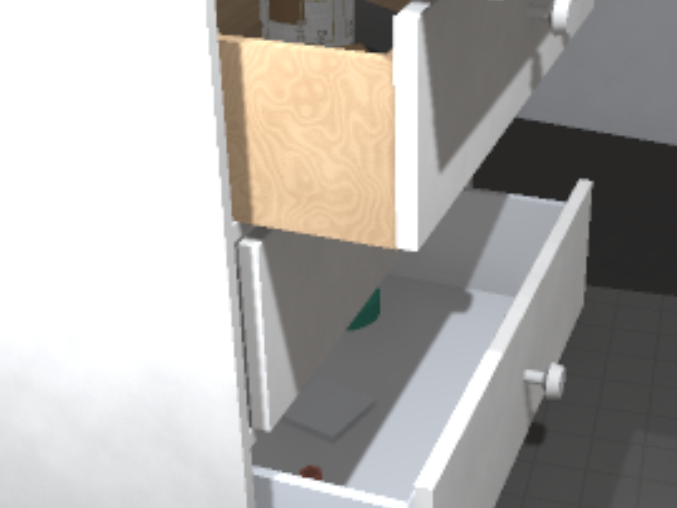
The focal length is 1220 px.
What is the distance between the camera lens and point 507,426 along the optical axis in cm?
88.6

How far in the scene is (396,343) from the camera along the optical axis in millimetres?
1077

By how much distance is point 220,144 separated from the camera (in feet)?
2.114

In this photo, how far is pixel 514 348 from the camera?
0.866 meters

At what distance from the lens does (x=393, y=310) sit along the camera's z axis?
3.689ft

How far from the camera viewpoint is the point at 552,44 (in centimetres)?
86.4

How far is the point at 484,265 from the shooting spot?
3.721 feet

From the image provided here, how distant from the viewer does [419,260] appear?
116.1 cm

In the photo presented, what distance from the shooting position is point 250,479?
75.9 cm
